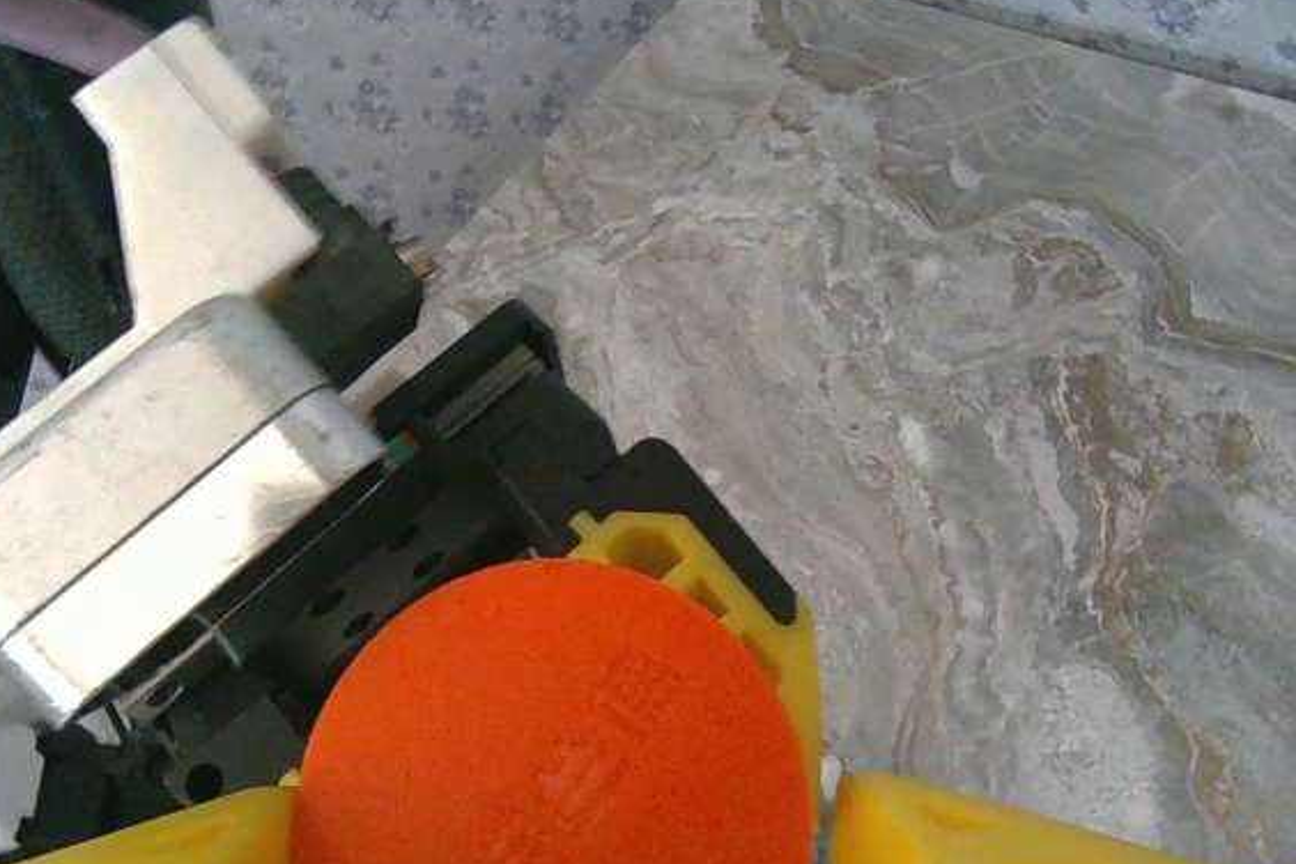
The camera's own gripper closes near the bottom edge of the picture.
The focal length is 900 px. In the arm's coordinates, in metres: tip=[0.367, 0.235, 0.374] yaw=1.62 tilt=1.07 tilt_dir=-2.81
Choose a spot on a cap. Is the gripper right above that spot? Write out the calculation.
Cap: pixel (557, 796)
Going straight down, the gripper lands at: (573, 823)
Error right in the image ≈ 0.005 m
Error up in the image ≈ 0.000 m
Image right, in the arm's axes = (cos(yaw), sin(yaw)) = (cos(1.62), sin(1.62)) = (-0.049, 0.999)
Image up, in the arm's axes = (-sin(yaw), cos(yaw)) = (-0.999, -0.049)
Move = error right × image right + error up × image up = 0.005 × (-0.049, 0.999) + 0.000 × (-0.999, -0.049) = (0.000, 0.005) m
Goal = tip + move = (0.367, 0.235) + (0.000, 0.005) = (0.367, 0.240) m
Length of the move = √(0.000² + 0.005²) = 0.005 m
Lined up (within 0.02 m)? 0.005 < 0.02, so yes
